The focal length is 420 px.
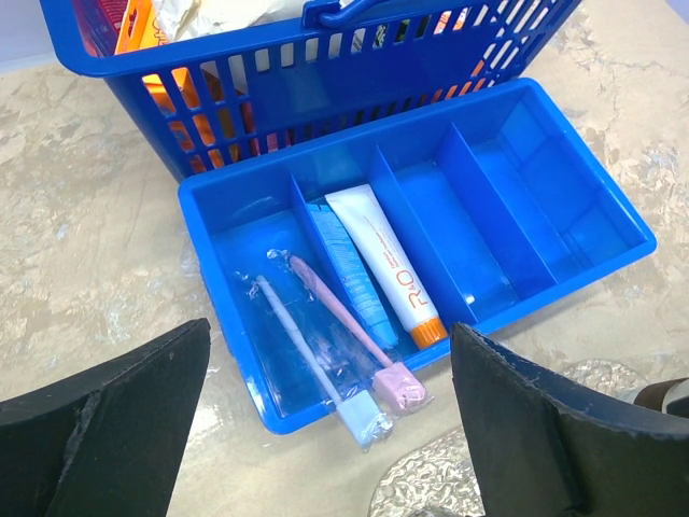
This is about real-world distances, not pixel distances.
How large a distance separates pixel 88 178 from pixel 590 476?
45.6 cm

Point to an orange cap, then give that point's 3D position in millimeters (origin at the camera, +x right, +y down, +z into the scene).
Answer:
(429,332), at (64, 58, 345)

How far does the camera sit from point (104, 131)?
0.420m

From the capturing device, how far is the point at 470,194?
41.0 centimetres

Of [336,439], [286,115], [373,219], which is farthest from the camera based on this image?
[373,219]

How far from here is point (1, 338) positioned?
1.098ft

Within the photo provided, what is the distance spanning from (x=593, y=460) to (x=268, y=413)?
22.5 cm

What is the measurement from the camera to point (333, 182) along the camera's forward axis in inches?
15.35

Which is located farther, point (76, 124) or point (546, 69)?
point (546, 69)

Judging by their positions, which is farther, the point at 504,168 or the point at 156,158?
the point at 504,168

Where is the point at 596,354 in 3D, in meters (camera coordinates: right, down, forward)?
(0.232, 0.088, 0.393)

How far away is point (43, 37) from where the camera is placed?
1.446 ft

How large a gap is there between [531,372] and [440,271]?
0.817 ft

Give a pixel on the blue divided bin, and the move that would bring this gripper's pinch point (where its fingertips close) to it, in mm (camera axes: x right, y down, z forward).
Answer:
[560,205], offset (217, -81, 269)

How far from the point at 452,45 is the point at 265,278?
0.794ft

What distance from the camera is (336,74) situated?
29.6 centimetres

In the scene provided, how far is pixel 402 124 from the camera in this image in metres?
0.359

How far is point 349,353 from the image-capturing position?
1.041 feet

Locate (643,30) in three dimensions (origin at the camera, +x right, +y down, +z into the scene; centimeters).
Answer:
(41.5, -32.9, 59.0)
